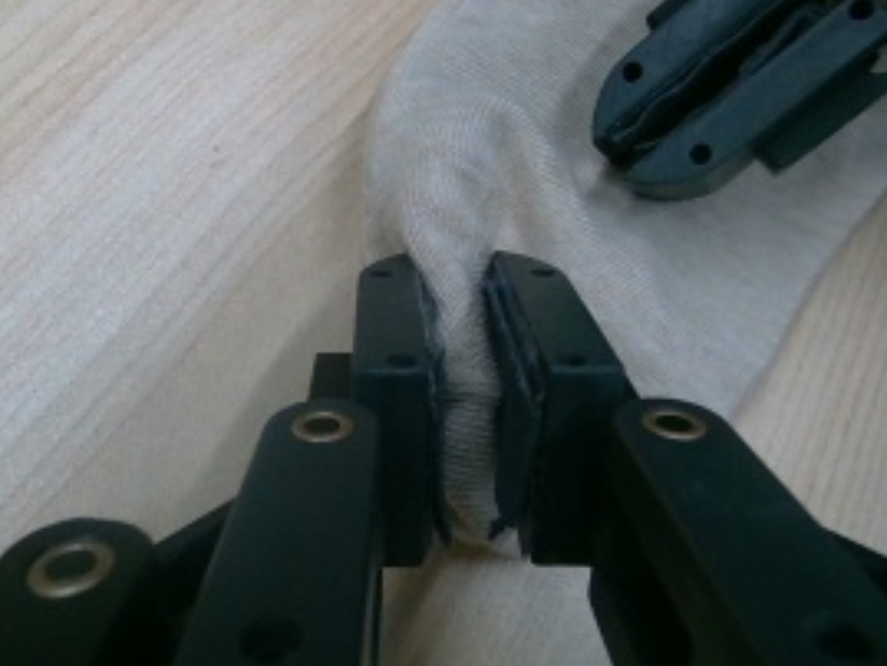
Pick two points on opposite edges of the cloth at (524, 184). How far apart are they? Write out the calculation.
Actual span ≈ 7.8 cm
Endpoints: (388, 83), (767, 364)
Span in the image = √((767 − 388)² + (364 − 83)²) = 472 px
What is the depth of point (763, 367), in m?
0.12
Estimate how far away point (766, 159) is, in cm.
11.4
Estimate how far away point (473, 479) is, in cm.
9.0
